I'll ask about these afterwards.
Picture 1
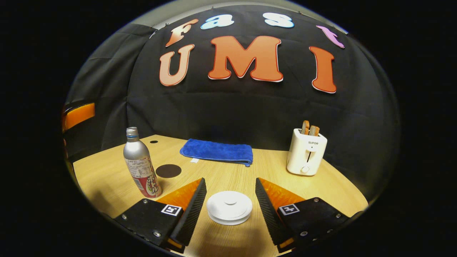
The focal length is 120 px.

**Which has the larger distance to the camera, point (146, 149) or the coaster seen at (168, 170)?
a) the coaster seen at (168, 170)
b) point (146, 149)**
a)

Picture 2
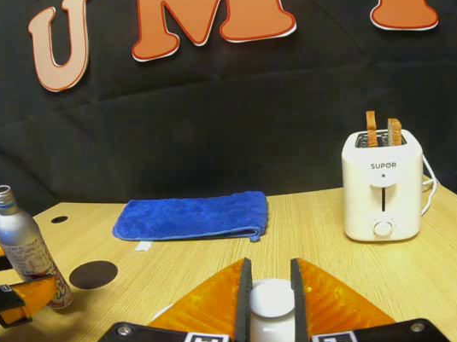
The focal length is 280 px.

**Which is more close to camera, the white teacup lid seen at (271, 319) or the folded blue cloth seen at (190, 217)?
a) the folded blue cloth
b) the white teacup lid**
b)

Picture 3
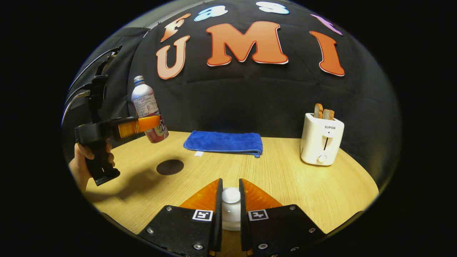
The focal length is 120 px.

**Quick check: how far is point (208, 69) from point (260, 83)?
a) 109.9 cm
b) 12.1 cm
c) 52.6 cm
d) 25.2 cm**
d)

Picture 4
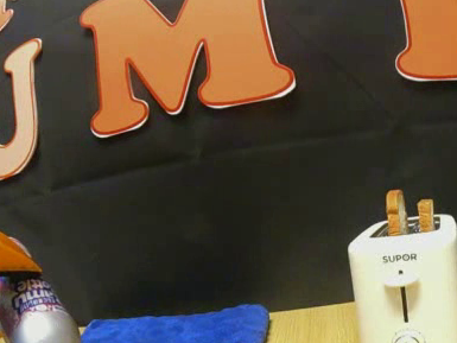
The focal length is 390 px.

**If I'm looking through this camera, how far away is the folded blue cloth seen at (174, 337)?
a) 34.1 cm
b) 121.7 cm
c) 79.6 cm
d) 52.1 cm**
d)

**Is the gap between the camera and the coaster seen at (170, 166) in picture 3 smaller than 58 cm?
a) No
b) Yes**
b)

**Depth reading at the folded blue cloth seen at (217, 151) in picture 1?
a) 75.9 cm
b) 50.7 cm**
b)

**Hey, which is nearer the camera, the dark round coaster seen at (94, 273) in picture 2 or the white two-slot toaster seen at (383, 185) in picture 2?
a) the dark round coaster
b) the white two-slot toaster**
b)

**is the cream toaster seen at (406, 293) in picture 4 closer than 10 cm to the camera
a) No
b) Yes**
a)

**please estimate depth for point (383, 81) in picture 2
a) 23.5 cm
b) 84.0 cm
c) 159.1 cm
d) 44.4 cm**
d)

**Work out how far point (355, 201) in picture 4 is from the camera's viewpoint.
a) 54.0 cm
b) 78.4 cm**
a)

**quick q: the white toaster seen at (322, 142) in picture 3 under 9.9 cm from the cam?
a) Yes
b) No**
b)

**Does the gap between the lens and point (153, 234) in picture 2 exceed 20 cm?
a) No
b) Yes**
b)

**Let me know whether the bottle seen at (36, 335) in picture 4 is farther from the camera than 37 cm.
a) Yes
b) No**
b)

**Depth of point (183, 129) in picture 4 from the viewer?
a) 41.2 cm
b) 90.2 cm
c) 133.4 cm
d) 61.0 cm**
d)

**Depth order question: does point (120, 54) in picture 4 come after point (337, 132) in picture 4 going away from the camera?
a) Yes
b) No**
a)

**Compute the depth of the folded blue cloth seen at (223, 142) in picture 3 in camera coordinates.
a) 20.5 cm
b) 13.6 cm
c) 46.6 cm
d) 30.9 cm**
c)

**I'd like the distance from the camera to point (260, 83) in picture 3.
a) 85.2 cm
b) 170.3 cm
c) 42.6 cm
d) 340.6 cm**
c)

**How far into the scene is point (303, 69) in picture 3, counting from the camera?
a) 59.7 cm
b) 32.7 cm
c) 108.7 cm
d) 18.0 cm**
b)

